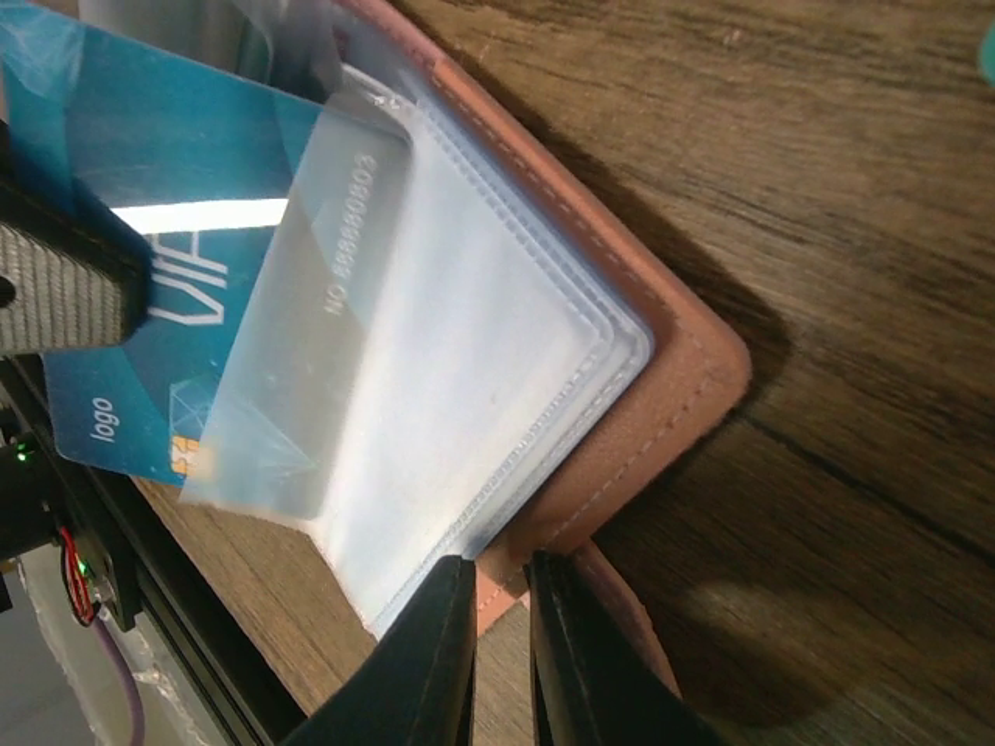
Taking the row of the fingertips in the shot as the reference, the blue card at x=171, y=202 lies above it.
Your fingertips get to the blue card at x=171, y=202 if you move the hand 4.9 centimetres to the left, 5.7 centimetres up and 1.8 centimetres forward.
